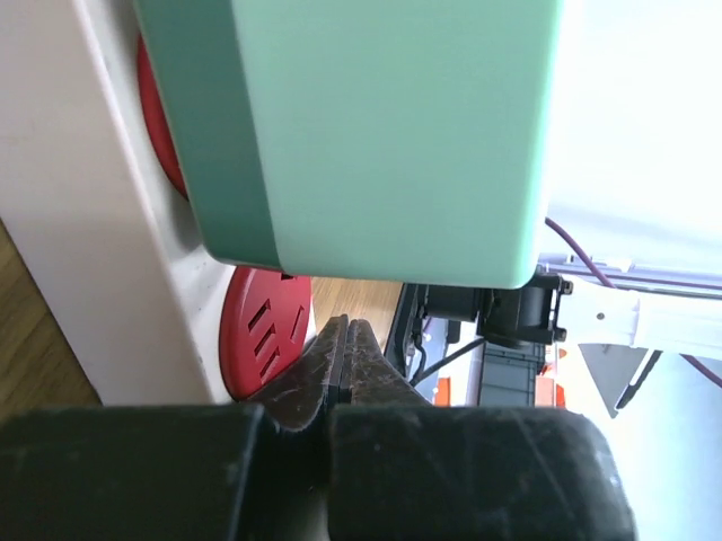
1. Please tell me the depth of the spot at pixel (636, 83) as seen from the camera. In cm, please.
Around 57.0cm.
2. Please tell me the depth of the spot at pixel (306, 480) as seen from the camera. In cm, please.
Around 5.5cm.
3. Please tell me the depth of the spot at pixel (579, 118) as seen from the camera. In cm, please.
Around 62.7cm.
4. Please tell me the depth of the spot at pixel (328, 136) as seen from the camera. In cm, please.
Around 6.3cm.
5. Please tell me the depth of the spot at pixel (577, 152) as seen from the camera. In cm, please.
Around 67.1cm.
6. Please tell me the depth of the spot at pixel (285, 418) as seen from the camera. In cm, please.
Around 6.9cm.
